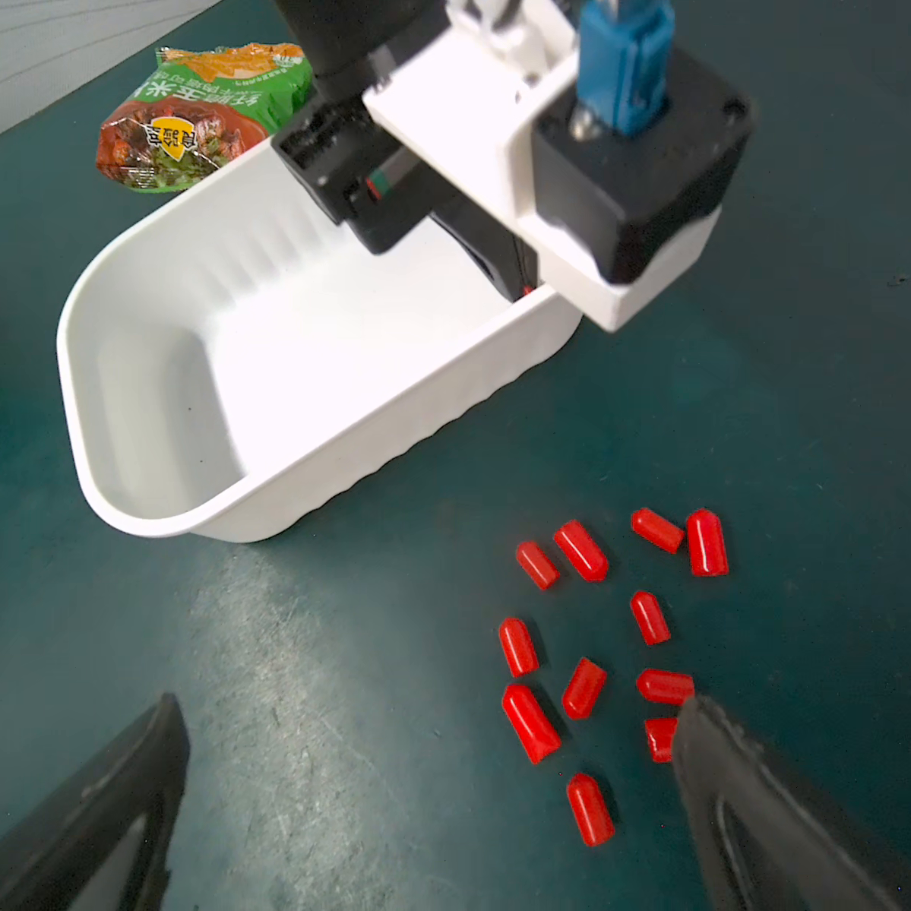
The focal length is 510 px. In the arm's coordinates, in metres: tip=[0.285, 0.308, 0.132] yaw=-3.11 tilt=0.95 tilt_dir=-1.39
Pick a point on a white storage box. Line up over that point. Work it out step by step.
White storage box: pixel (265, 355)
Going straight down, the gripper lands at: (485, 730)
Offset right in the image ~ -0.121 m
Offset up in the image ~ 0.182 m
Image right, in the arm's axes = (cos(yaw), sin(yaw)) = (cos(-3.11), sin(-3.11)) = (-1.000, -0.032)
Image up, in the arm's axes = (-sin(yaw), cos(yaw)) = (0.032, -1.000)
Move = offset right * image right + offset up * image up = -0.121 * (-1.000, -0.032) + 0.182 * (0.032, -1.000) = (0.127, -0.178) m
New position = tip + move = (0.285, 0.308) + (0.127, -0.178) = (0.412, 0.130) m
Length of the move = sqrt(0.127**2 + (-0.178)**2) = 0.219 m
Already lined up (within 0.02 m)? 0.219 >= 0.02, so no
